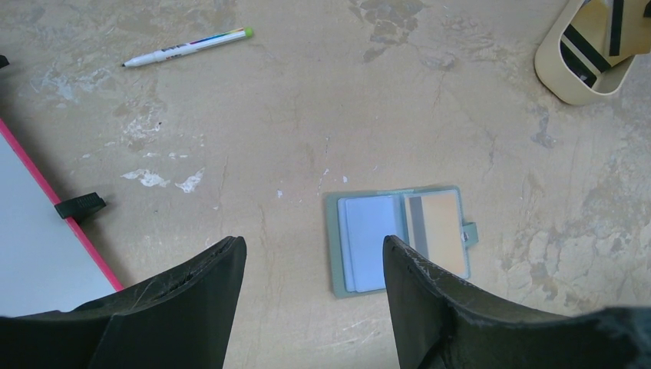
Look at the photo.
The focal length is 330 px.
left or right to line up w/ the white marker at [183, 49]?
left
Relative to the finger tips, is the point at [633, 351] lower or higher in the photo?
lower
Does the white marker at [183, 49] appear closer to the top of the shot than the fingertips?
yes
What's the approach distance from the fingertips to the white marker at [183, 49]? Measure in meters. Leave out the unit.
0.245
